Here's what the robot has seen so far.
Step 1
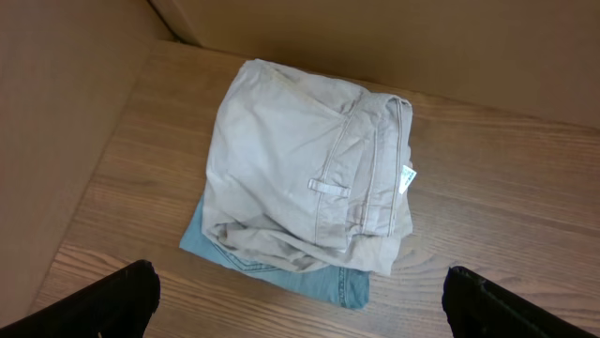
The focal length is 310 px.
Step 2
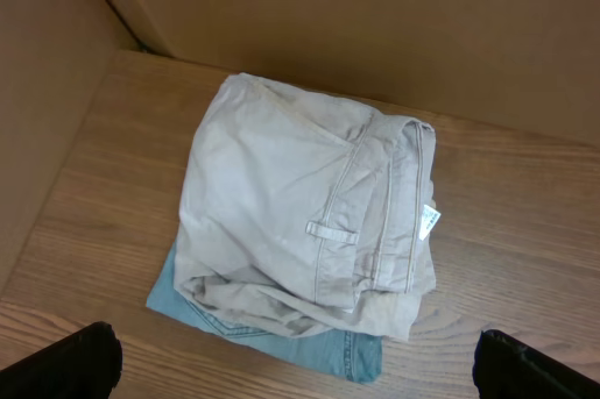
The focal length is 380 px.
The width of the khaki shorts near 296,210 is 11.0 inches.
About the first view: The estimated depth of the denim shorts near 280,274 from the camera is 15.7 inches.
